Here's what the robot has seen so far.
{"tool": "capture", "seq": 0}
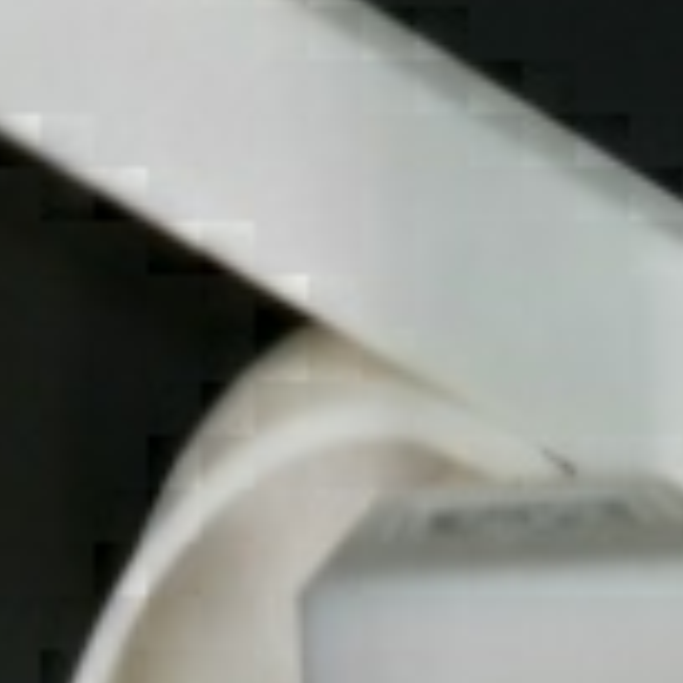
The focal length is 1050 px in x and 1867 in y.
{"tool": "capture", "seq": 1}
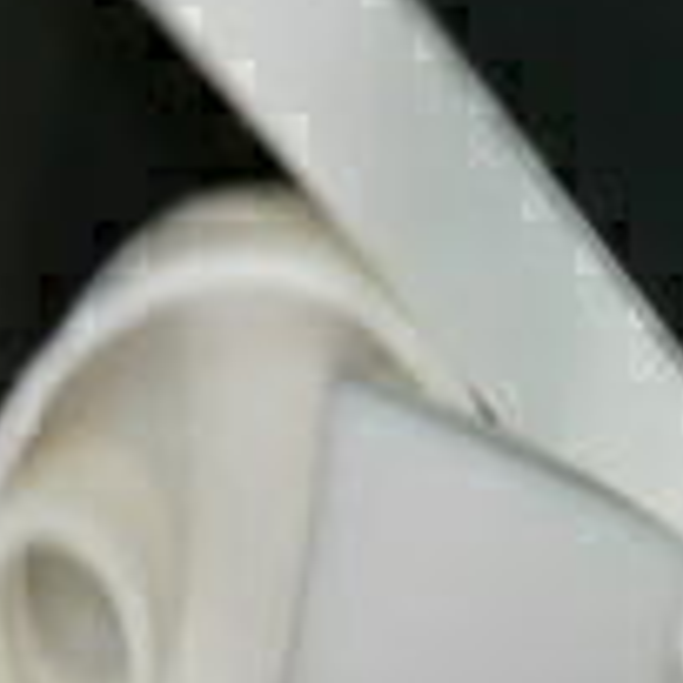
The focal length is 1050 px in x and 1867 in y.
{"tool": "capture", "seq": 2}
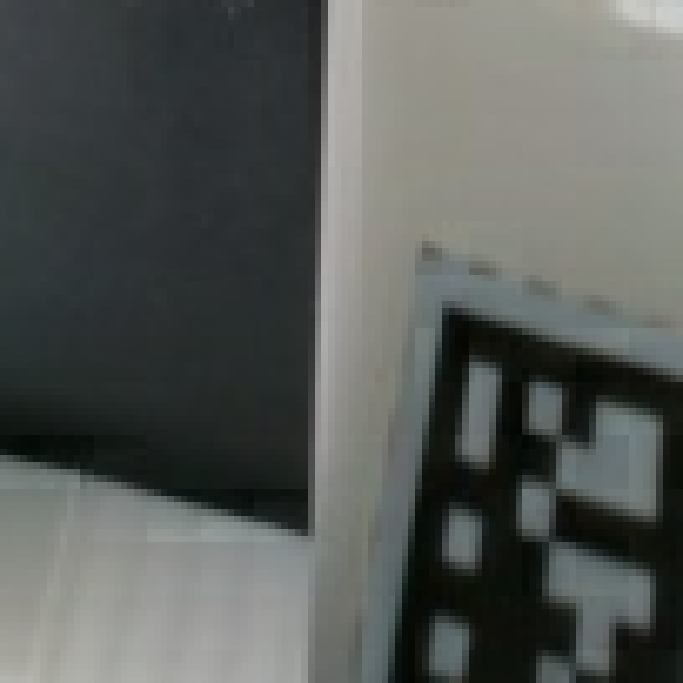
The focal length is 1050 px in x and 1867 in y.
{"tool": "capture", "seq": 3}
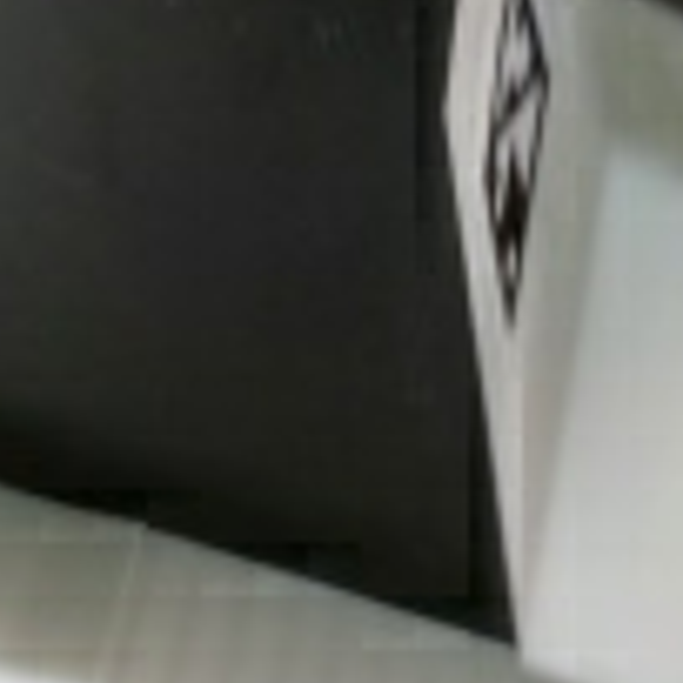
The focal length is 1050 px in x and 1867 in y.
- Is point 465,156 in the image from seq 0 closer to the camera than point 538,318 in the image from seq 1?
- Yes
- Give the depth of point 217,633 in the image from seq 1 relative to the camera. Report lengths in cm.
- Approx. 18.6 cm
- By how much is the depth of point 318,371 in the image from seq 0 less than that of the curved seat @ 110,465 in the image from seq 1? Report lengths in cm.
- 3.1 cm
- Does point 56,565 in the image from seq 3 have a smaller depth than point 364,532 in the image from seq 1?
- No
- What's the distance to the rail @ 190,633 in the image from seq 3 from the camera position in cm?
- Approx. 22.2 cm
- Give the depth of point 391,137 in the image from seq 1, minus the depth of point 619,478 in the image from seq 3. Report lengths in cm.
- 5.6 cm
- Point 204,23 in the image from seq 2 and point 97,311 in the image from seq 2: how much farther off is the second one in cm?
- Approx. 3.2 cm
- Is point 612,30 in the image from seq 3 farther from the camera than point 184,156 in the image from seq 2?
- No
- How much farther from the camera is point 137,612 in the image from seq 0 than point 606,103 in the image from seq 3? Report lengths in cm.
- 5.3 cm
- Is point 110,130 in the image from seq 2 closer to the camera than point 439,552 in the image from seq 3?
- Yes
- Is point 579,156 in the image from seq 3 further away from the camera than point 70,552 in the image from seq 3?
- No
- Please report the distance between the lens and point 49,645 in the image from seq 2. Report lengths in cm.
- Approx. 20.1 cm
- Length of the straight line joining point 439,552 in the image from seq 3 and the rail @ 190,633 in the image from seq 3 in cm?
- Approx. 5.2 cm
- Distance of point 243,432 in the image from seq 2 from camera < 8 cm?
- No
